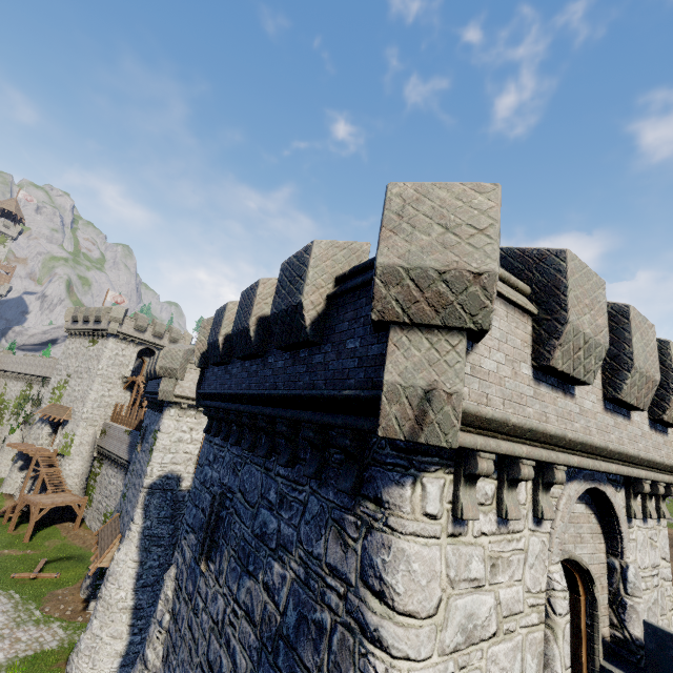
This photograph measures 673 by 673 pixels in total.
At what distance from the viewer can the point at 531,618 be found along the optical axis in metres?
4.95

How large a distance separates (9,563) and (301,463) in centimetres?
3512

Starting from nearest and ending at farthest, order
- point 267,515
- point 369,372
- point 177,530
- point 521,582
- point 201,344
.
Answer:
1. point 369,372
2. point 521,582
3. point 267,515
4. point 201,344
5. point 177,530

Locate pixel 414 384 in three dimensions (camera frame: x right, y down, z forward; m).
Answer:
(0.89, 0.54, 3.81)

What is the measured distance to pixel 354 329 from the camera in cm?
498

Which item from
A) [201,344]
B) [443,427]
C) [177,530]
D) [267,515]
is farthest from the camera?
[177,530]

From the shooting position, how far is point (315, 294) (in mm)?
5734

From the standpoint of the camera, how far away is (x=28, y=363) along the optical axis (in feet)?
168

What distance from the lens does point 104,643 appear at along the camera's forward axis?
16.9 meters

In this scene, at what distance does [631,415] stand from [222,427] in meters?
10.3

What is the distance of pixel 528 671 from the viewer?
4.75 meters

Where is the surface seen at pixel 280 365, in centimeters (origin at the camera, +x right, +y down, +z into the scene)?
(-115, 59, 685)

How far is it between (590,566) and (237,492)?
25.2 feet

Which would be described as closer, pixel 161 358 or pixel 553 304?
pixel 553 304

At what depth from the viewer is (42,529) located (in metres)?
31.7

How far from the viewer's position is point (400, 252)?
3.96 metres

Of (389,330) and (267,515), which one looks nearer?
(389,330)

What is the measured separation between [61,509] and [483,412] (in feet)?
148

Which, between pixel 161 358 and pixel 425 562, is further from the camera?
pixel 161 358

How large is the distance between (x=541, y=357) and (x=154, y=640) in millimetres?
12431

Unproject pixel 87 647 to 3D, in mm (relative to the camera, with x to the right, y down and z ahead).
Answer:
(-12472, 15583, 16875)

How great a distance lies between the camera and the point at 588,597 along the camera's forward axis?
21.8 feet

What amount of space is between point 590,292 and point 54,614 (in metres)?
32.4
